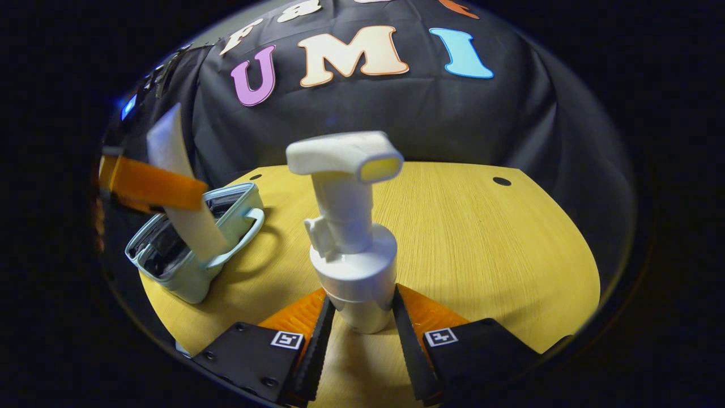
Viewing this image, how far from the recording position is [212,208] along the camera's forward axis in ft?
1.198

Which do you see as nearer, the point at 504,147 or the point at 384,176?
the point at 384,176

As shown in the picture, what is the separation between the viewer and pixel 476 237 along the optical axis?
0.238 metres

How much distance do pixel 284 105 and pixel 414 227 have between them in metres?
0.658

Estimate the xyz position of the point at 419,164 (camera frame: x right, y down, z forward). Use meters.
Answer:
(0.183, -0.162, 0.539)

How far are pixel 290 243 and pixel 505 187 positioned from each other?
20.41 inches

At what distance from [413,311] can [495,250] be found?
0.200 metres

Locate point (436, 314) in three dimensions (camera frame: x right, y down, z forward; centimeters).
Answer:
(4.5, 7.1, 8.5)

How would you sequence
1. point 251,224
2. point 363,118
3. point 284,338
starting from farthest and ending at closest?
point 363,118 → point 251,224 → point 284,338

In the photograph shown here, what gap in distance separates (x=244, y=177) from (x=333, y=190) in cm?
82.7

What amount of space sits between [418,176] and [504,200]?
9.37 inches

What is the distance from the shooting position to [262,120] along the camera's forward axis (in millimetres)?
582

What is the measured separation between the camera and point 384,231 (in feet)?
0.315

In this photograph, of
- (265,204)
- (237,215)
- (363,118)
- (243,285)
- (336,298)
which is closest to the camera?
(336,298)

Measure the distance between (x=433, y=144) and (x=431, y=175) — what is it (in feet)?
0.520

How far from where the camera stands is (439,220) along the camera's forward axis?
0.956 ft

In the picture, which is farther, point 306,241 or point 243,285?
point 306,241

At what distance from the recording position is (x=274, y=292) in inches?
7.81

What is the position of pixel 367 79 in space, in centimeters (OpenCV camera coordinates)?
(1.6, -47.1, 43.3)

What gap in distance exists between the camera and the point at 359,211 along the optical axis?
7.1cm

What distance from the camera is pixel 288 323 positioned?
0.079m

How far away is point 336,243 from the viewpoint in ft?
0.268

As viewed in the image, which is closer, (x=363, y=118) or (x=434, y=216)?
(x=434, y=216)
